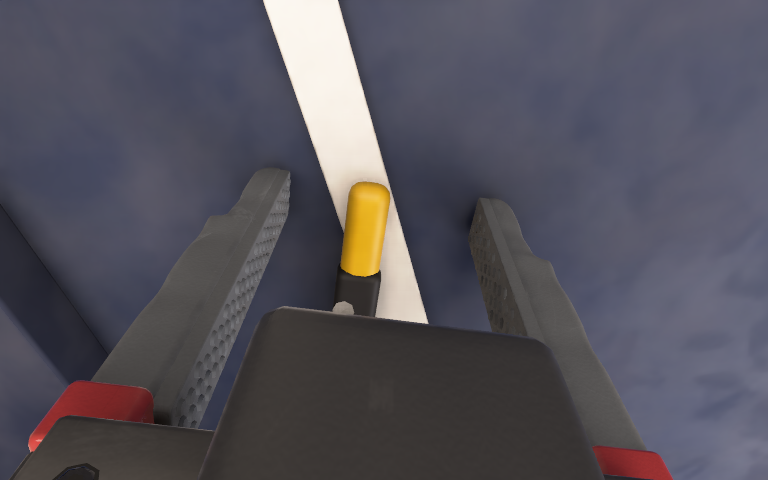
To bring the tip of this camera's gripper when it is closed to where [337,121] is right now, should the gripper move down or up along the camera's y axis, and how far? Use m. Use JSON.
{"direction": "up", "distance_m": 0.025}

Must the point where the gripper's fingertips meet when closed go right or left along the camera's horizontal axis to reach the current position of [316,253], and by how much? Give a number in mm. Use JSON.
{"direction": "left", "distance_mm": 24}

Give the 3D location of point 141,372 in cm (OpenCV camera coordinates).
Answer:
(-3.9, 2.2, 8.0)

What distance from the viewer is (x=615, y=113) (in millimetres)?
154

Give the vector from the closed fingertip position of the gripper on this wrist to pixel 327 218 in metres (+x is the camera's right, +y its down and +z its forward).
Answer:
(-0.019, 0.004, 0.004)

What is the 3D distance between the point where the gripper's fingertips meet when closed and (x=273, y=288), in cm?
5.4

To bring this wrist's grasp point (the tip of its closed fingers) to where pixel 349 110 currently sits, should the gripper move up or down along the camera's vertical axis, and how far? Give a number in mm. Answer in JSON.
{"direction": "up", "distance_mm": 28}

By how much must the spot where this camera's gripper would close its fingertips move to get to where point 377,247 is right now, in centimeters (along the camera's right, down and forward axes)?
(-0.2, 1.4, -0.1)

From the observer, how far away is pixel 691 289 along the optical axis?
0.188 metres

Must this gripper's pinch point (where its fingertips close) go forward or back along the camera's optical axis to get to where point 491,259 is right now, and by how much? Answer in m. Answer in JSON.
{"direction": "back", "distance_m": 0.031}

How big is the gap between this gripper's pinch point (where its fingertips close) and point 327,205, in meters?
0.019

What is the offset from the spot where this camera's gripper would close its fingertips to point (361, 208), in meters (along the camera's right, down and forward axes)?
(-0.007, 0.002, -0.009)

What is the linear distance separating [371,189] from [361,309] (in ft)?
0.151

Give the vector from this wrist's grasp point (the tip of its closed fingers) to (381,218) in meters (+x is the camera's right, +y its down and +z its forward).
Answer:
(0.000, 0.005, -0.007)

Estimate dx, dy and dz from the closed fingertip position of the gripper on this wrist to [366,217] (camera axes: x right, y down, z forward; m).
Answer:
(-0.005, 0.004, -0.008)

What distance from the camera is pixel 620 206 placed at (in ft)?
0.558

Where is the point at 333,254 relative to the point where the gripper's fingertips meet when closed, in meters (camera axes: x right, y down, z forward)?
(-0.018, 0.017, 0.011)

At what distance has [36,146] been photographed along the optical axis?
15.8 cm
